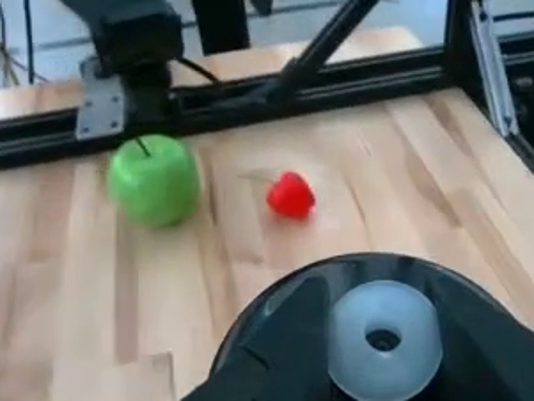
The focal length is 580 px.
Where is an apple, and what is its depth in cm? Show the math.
Location: (155, 176)
Edge pixels: (154, 135), (154, 226)
Size in pixels = 226 − 135 = 91 px
Physical size ≈ 8.1 cm
Depth = focal length × physical size / size in pixels = 580 × 8.1 / 91 = 51.6 cm
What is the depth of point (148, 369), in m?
0.421
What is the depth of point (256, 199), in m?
0.557
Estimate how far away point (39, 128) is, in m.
0.638
